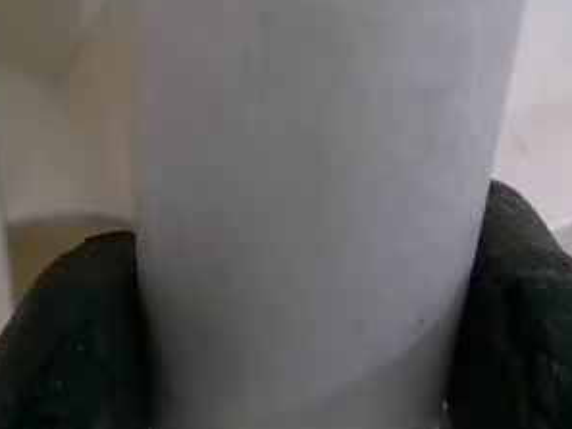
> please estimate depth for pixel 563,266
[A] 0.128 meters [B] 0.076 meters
[B]
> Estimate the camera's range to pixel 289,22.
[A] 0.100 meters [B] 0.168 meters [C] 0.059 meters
[C]
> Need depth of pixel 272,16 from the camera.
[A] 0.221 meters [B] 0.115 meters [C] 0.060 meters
[C]
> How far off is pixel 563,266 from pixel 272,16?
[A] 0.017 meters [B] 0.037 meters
[B]
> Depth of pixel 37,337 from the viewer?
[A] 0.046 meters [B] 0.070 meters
[B]
